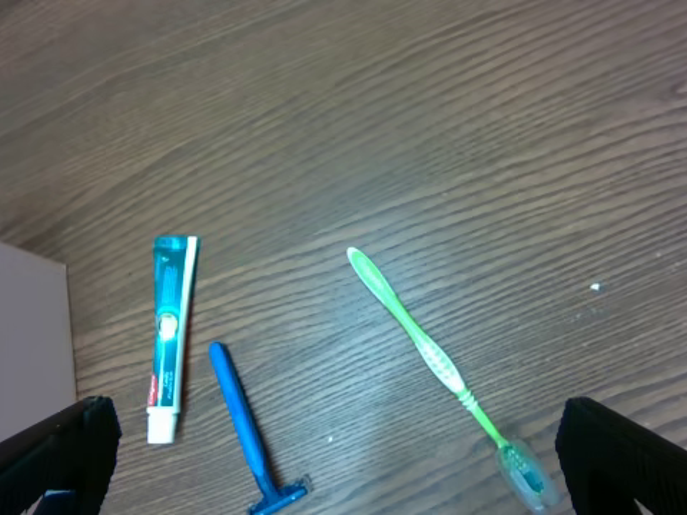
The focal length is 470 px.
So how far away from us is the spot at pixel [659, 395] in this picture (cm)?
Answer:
Roughly 27.4cm.
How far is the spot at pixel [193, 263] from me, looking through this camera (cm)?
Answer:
Roughly 34.5cm.
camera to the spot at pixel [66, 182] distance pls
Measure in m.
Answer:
Roughly 0.393m.
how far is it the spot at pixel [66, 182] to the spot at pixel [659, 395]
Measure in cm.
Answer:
Roughly 46.4cm.
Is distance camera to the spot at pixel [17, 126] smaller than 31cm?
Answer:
Nope.
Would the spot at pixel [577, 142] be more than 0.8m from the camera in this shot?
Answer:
Nope.
